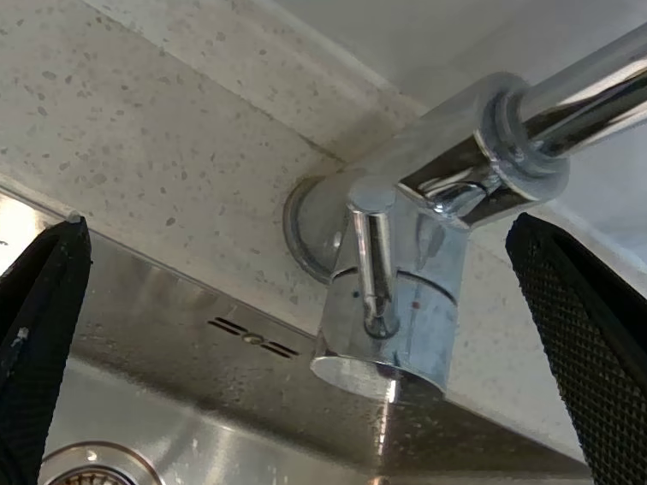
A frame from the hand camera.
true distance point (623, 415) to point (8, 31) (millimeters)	240
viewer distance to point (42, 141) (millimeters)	209
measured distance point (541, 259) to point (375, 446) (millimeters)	356
